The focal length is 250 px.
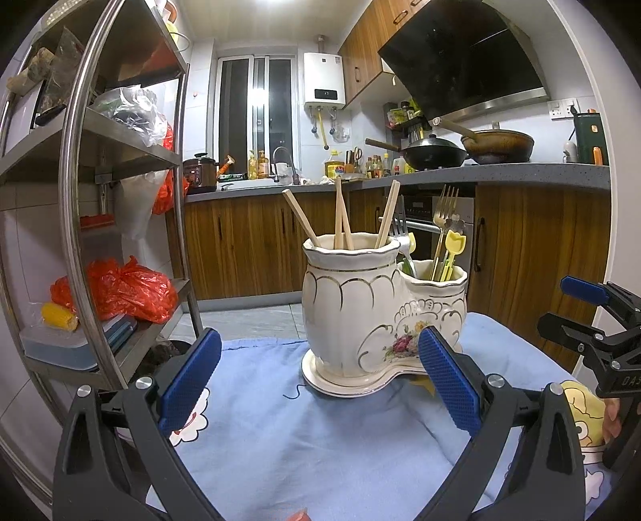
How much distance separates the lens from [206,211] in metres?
1.39

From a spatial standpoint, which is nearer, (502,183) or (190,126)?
(502,183)

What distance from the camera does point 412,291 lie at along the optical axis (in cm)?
21.0

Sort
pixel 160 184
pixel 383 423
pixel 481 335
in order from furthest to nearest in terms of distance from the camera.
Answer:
pixel 160 184 > pixel 481 335 > pixel 383 423

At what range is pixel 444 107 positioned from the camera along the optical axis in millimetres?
1079

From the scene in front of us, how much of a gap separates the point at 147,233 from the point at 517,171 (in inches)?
59.03

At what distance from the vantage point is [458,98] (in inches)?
37.28

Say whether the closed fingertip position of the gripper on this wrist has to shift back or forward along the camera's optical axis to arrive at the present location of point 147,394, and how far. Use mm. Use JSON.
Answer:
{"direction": "back", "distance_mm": 73}

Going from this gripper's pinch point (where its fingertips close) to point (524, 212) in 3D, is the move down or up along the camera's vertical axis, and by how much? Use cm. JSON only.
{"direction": "up", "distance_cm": 14.9}

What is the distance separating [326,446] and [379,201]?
44.53 inches

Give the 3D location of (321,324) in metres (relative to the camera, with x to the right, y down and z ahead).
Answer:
(0.003, 0.049, 0.194)

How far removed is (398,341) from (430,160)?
1.11m

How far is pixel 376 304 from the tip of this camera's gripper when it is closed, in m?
0.07

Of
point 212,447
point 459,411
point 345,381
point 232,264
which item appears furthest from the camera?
point 232,264

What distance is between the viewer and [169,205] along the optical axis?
3.726 feet

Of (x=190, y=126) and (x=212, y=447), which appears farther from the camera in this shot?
(x=190, y=126)

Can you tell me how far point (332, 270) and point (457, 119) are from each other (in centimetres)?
144.7

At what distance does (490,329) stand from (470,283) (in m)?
0.36

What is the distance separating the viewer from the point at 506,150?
0.59 meters

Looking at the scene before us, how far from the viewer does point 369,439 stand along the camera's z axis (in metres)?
0.16

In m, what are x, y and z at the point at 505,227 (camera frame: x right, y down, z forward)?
(0.460, -0.086, 0.471)

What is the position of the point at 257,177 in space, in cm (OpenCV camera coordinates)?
(-50.8, -71.5, 194.0)

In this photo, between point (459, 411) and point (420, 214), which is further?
point (420, 214)

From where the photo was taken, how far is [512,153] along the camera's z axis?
1.944 feet

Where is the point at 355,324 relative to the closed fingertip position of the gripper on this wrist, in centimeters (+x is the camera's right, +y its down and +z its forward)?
(2.9, 1.3, 5.2)

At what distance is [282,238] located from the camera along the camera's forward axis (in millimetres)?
1536

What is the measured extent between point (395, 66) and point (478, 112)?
1.900 feet
